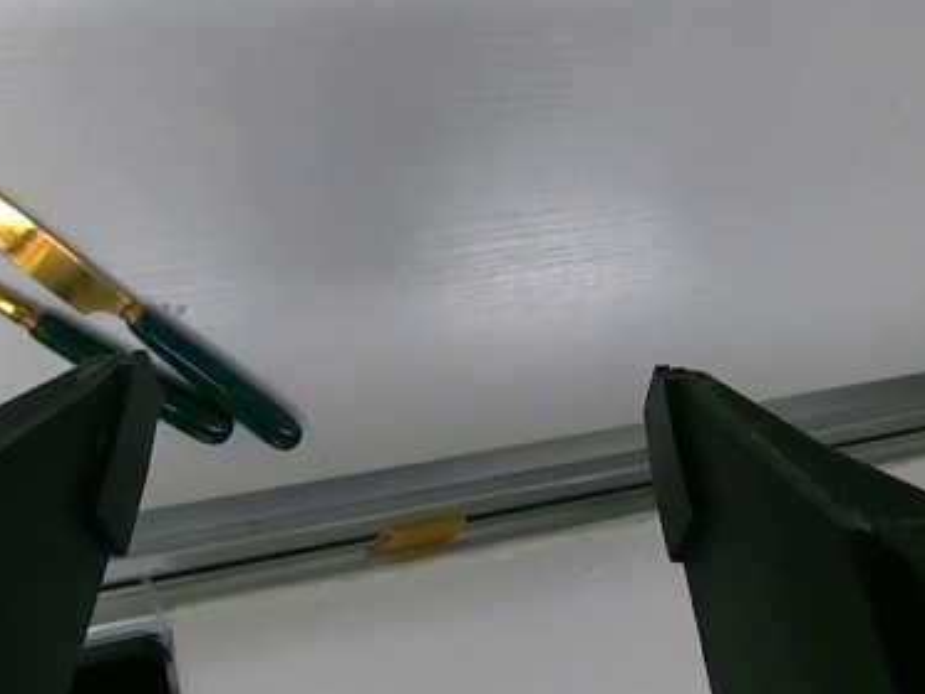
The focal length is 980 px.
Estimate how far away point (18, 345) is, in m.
0.343
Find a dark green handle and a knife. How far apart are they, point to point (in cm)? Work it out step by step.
Dark green handle: pixel (261, 412), depth ≈ 37.0 cm
Knife: pixel (40, 254), depth ≈ 33.2 cm
Difference in the image plane ≈ 9.1 cm
Depth difference = 37.0 - 33.2 = 3.8 cm
Distance = sqrt(difference in the image plane^2 + depth difference^2) = sqrt(9.1^2 + 3.8^2) = 9.9 cm
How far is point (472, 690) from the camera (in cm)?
45.8
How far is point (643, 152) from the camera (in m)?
0.388
